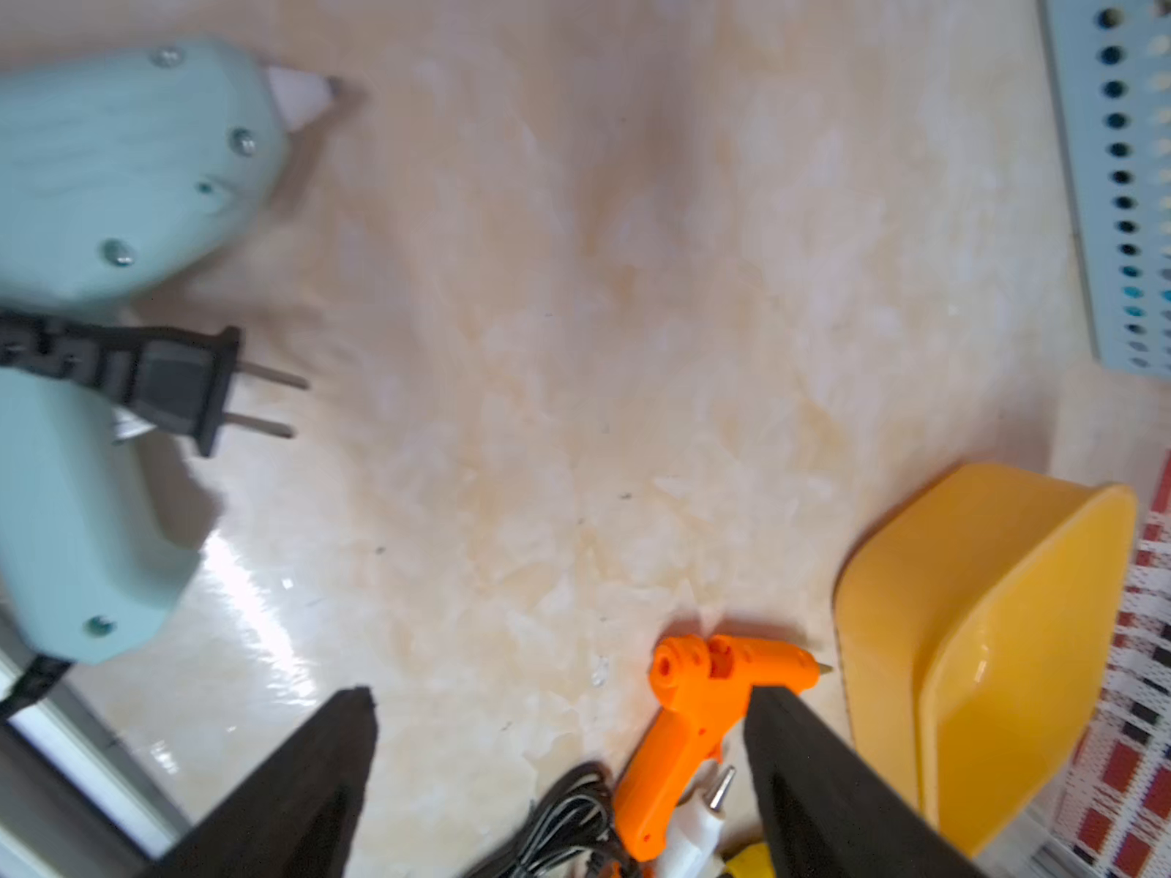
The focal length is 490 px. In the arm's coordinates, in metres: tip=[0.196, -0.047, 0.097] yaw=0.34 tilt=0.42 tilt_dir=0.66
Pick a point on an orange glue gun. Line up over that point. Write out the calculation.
Orange glue gun: at (704, 674)
Where the gripper would land: (455, 500)
Error right in the image ~ 0.103 m
Error up in the image ~ -0.095 m
Image right, in the arm's axes = (cos(yaw), sin(yaw)) = (cos(0.34), sin(0.34)) = (0.943, 0.333)
Image up, in the arm's axes = (-sin(yaw), cos(yaw)) = (-0.333, 0.943)
Move = error right * image right + error up * image up = 0.103 * (0.943, 0.333) + (-0.095) * (-0.333, 0.943) = (0.129, -0.055) m
Target = tip + move = (0.196, -0.047) + (0.129, -0.055) = (0.325, -0.102) m
Length of the move = sqrt(0.129**2 + (-0.055)**2) = 0.140 m
Lined up before the move (within 0.02 m)? 0.140 >= 0.02, so no
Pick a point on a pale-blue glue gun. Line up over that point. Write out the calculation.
Pale-blue glue gun: at (45, 187)
Where the gripper would land: (455, 500)
Error right in the image ~ -0.078 m
Error up in the image ~ 0.090 m
Image right, in the arm's axes = (cos(yaw), sin(yaw)) = (cos(0.34), sin(0.34)) = (0.943, 0.333)
Image up, in the arm's axes = (-sin(yaw), cos(yaw)) = (-0.333, 0.943)
Move = error right * image right + error up * image up = -0.078 * (0.943, 0.333) + 0.090 * (-0.333, 0.943) = (-0.104, 0.059) m
Target = tip + move = (0.196, -0.047) + (-0.104, 0.059) = (0.092, 0.012) m
Length of the move = sqrt((-0.104)**2 + 0.059**2) = 0.120 m
Lined up before the move (within 0.02 m)? 0.120 >= 0.02, so no
